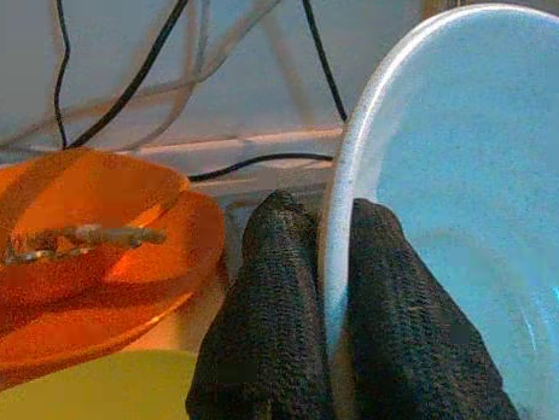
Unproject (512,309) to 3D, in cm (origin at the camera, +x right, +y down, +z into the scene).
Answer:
(7.5, 3.2, 15.8)

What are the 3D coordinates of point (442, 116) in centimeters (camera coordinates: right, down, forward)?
(4.6, -2.6, 13.6)

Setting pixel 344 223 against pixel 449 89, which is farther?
pixel 449 89

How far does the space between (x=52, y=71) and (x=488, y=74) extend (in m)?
0.397

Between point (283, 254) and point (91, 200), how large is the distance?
0.346 m

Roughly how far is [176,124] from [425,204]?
0.377m

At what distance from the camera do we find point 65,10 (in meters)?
0.405

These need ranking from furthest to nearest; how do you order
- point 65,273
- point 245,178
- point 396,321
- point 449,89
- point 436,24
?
point 245,178 > point 65,273 > point 449,89 > point 436,24 > point 396,321

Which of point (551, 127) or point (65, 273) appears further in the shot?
point (65, 273)

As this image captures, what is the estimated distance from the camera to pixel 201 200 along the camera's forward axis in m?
0.408

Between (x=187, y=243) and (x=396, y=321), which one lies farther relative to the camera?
(x=187, y=243)

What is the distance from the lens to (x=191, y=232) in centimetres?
37.9

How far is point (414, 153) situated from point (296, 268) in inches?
3.18

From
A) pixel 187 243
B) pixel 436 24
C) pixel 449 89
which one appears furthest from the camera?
pixel 187 243

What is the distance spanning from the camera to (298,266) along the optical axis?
2.78 inches

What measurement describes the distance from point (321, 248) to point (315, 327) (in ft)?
0.046

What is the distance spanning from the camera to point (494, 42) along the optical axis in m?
0.120

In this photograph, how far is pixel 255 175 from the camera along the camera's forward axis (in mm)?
497

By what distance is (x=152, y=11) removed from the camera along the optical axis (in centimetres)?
42.1

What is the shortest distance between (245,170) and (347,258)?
435 mm

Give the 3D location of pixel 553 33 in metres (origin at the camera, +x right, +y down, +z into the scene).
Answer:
(0.070, -0.045, 0.123)

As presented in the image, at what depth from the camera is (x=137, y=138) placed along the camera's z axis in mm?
480

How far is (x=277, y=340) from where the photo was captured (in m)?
0.060
